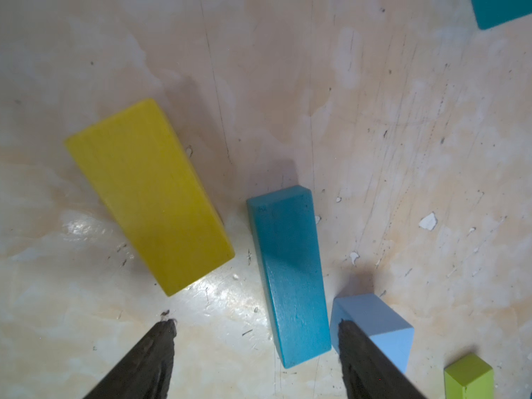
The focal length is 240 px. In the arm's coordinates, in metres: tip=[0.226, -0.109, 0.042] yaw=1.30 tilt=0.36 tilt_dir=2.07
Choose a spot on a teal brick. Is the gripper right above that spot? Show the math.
Teal brick: pixel (291, 278)
Spot straight below the gripper: (235, 289)
Gap right in the picture ≈ 0.024 m
Gap up in the picture ≈ 0.011 m
Picture right, in the arm's axes = (cos(yaw), sin(yaw)) = (cos(1.30), sin(1.30)) = (0.267, 0.964)
Picture up, in the arm's axes = (-sin(yaw), cos(yaw)) = (-0.964, 0.267)
Move = gap right × picture right + gap up × picture up = 0.024 × (0.267, 0.964) + 0.011 × (-0.964, 0.267) = (-0.004, 0.026) m
Target = tip + move = (0.226, -0.109) + (-0.004, 0.026) = (0.222, -0.083) m
Distance to move = √((-0.004)² + 0.026²) = 0.026 m
Lined up (within 0.02 m)? 0.026 ≥ 0.02, so no
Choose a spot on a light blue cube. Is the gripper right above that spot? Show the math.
Light blue cube: pixel (382, 329)
Spot straight below the gripper: (235, 289)
Gap right in the picture ≈ 0.071 m
Gap up in the picture ≈ -0.018 m
Picture right, in the arm's axes = (cos(yaw), sin(yaw)) = (cos(1.30), sin(1.30)) = (0.267, 0.964)
Picture up, in the arm's axes = (-sin(yaw), cos(yaw)) = (-0.964, 0.267)
Move = gap right × picture right + gap up × picture up = 0.071 × (0.267, 0.964) + (-0.018) × (-0.964, 0.267) = (0.036, 0.064) m
Target = tip + move = (0.226, -0.109) + (0.036, 0.064) = (0.262, -0.045) m
Distance to move = √(0.036² + 0.064²) = 0.073 m
Lined up (within 0.02 m)? 0.073 ≥ 0.02, so no
